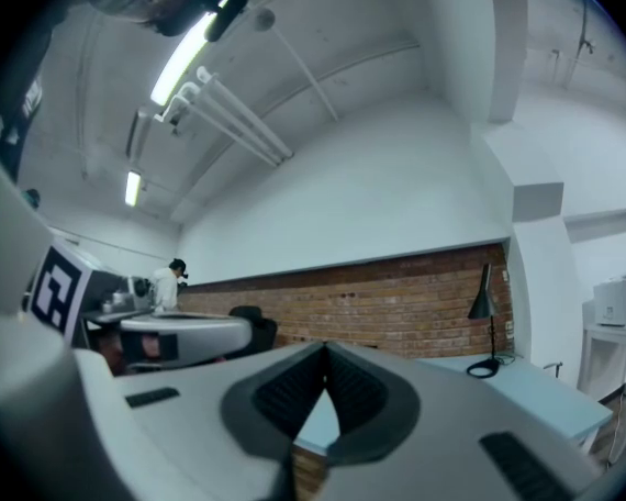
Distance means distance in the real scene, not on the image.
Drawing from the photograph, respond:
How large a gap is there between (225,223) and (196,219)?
1.681 m

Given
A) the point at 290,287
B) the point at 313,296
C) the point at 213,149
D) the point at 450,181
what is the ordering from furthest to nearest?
the point at 213,149 → the point at 290,287 → the point at 313,296 → the point at 450,181

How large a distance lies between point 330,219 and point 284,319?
36.73 inches

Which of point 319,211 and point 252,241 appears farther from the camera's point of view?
point 252,241

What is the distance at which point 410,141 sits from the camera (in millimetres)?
1021

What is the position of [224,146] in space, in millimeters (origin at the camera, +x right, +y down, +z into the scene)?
(-1250, -1450, 1988)

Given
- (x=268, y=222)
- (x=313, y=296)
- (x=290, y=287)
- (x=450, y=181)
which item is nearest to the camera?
(x=450, y=181)

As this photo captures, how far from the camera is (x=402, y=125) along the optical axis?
1093 mm

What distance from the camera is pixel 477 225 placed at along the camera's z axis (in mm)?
663

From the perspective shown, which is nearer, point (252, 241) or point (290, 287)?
point (290, 287)

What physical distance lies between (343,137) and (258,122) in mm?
861

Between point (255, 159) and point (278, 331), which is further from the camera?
point (255, 159)

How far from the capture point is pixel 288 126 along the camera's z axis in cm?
174.1

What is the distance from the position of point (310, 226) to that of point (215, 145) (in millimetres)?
2092

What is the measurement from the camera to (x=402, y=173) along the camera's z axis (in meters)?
1.001

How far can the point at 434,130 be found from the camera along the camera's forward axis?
3.041 feet

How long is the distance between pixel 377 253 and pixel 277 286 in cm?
98.0

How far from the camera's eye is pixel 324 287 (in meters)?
1.244

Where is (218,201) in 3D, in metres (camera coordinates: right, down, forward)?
(-1.664, -0.861, 2.664)

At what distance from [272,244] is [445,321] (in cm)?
145.7

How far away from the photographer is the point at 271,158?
5.923 ft

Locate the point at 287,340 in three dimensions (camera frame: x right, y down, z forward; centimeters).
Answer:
(-23.4, 76.7, 130.0)

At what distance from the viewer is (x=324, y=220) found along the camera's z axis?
1.254 meters
